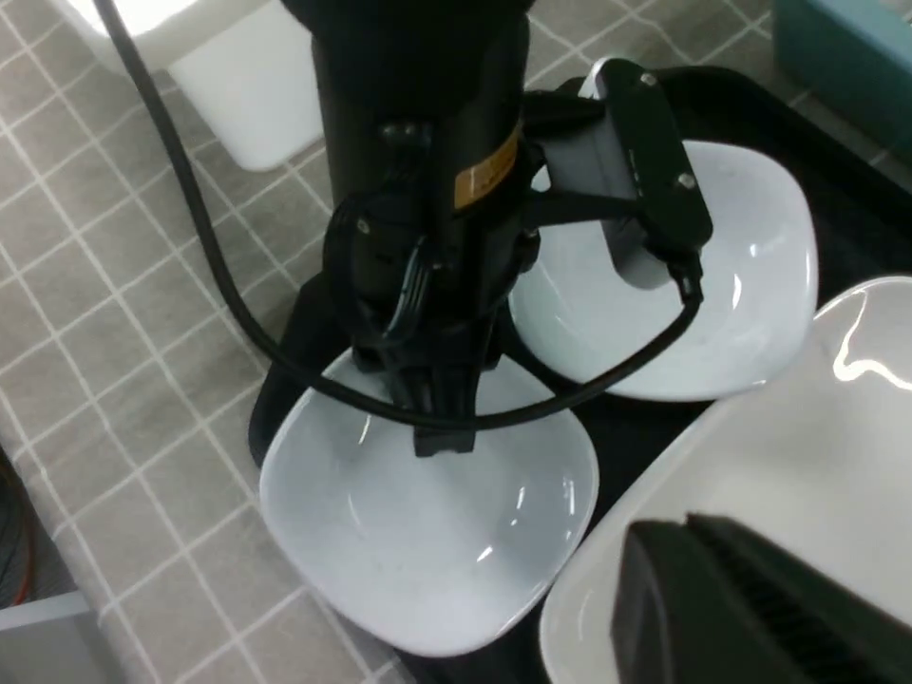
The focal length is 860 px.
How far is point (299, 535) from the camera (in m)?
0.365
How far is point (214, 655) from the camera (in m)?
0.379
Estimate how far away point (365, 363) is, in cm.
31.0
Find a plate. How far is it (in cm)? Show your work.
Location: (429, 542)
Endpoints: (263, 515), (578, 541)
Apparent span = sqrt((578 - 263)^2 + (541 - 515)^2) = 316 px
Actual span ≈ 12.9 cm
Depth = focal length * actual span / apparent span = 860 * 12.9 / 316 = 35.1 cm
